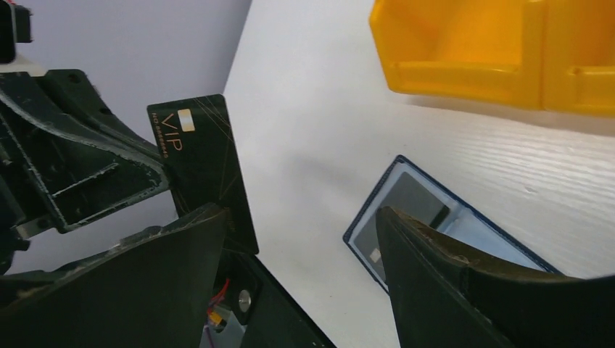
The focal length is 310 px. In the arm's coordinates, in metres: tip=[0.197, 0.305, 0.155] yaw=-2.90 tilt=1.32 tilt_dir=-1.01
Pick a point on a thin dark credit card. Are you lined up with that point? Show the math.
Thin dark credit card: at (191, 125)
Going straight down, the gripper lands at: (448, 233)
Gap right in the picture: about -0.029 m
Gap up in the picture: about 0.041 m
Picture right, in the arm's axes = (cos(yaw), sin(yaw)) = (cos(-2.90), sin(-2.90)) = (-0.971, -0.239)
Picture up, in the arm's axes = (-sin(yaw), cos(yaw)) = (0.239, -0.971)
Move = gap right * picture right + gap up * picture up = -0.029 * (-0.971, -0.239) + 0.041 * (0.239, -0.971) = (0.038, -0.033) m
Goal = tip + move = (0.197, 0.305) + (0.038, -0.033) = (0.235, 0.272) m
Length of the move = sqrt(0.038^2 + (-0.033)^2) = 0.050 m
Lined up (within 0.02 m)? 0.050 >= 0.02, so no
